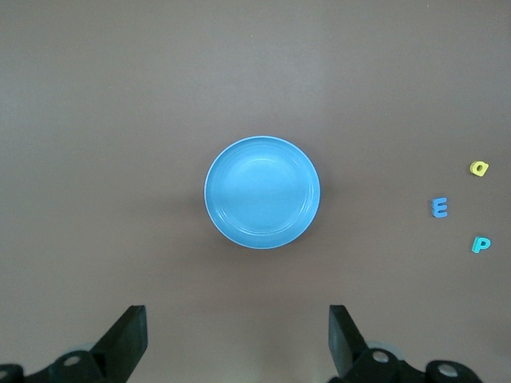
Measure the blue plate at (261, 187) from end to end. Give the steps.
Real span: about 19.6 cm
Opposite edges: (204, 192), (319, 192)
Apparent span = 319 - 204 = 115 px
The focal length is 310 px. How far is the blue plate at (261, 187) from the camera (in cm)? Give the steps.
Distance = focal length * real span / apparent span = 310 * 19.6 / 115 = 52.8 cm
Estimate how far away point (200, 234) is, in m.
0.568
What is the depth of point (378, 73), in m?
0.514
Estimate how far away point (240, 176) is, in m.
0.540
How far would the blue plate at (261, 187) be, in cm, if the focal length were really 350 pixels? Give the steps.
Distance = focal length * real span / apparent span = 350 * 19.6 / 115 = 59.7 cm
